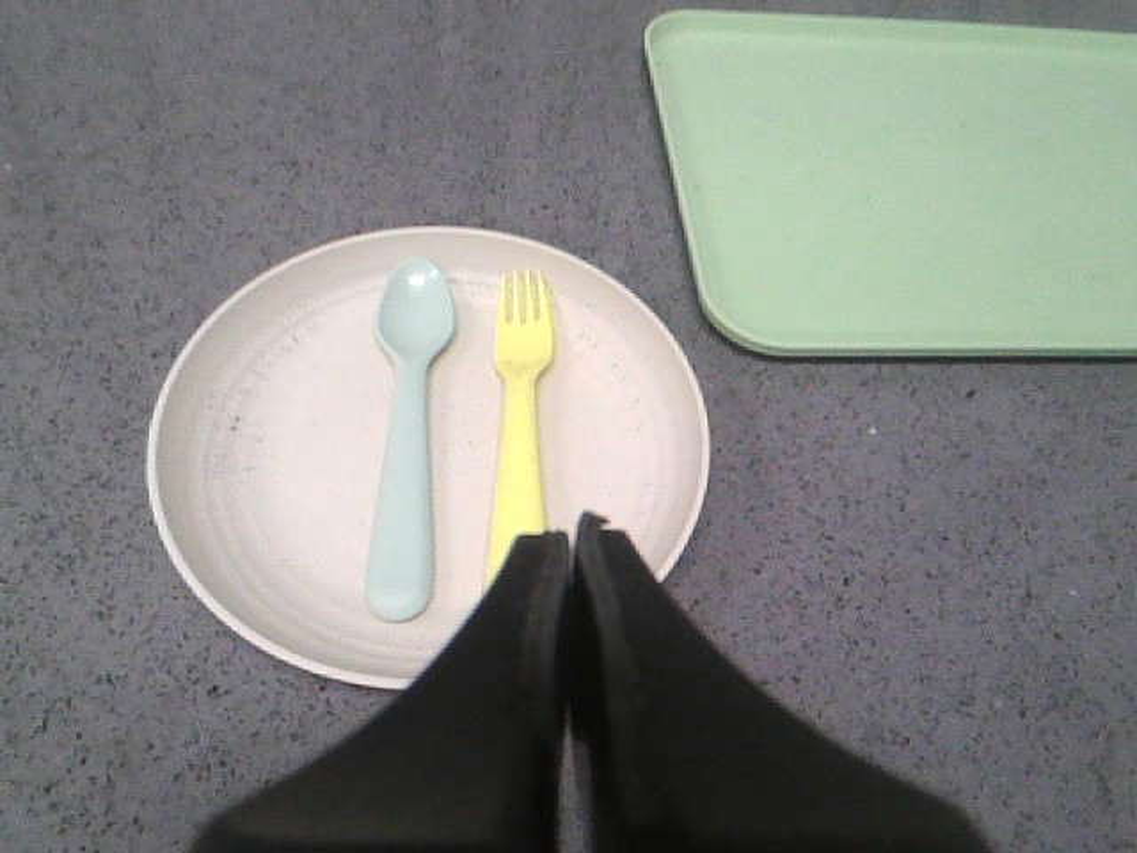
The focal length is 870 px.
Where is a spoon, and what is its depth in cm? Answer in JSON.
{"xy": [416, 306], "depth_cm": 36.5}
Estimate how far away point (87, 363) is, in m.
0.346
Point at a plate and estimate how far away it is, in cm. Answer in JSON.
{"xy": [270, 413], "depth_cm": 33.9}
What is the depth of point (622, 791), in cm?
6.6
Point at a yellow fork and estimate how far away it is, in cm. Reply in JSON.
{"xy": [523, 345], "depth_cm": 36.3}
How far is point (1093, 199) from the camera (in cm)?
46.4
